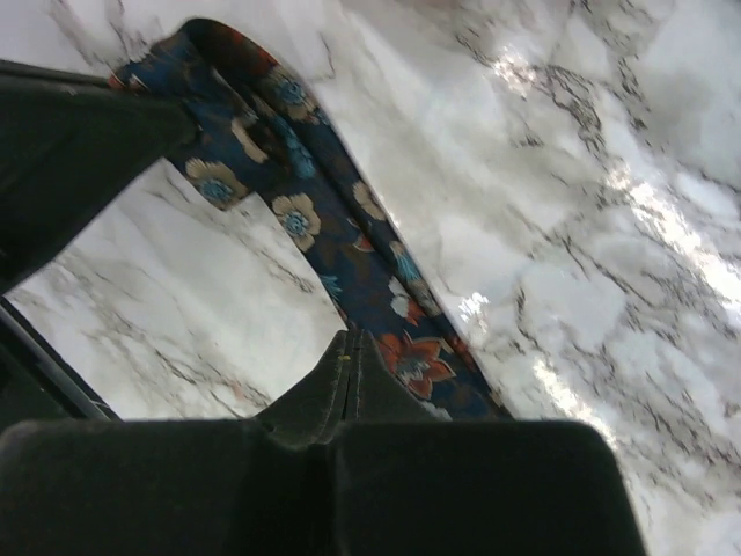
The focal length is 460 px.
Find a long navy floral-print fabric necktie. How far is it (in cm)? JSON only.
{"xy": [269, 144], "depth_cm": 17.1}
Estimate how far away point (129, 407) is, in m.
0.286
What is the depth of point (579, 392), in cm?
19.5
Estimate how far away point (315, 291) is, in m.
0.219
